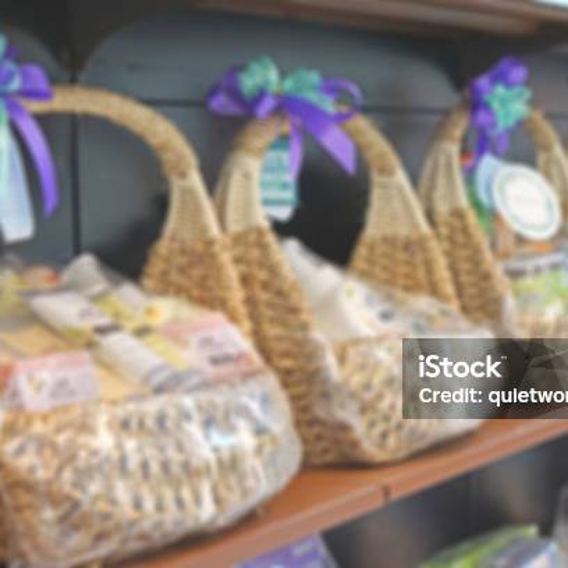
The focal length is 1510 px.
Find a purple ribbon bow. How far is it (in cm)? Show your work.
Position in the image: (294, 103)
Edge pixels: (220, 78), (354, 145)
Size in the image = sqrt((354 - 220)**2 + (145 - 78)**2) = 150 px
Actual size ~ 15.2 cm
Distance from the camera = focal length * actual size / size in the image = 1510 * 15.2 / 150 = 153.0 cm
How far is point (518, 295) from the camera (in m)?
1.721
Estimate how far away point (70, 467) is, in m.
1.208
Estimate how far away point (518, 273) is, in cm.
173.4
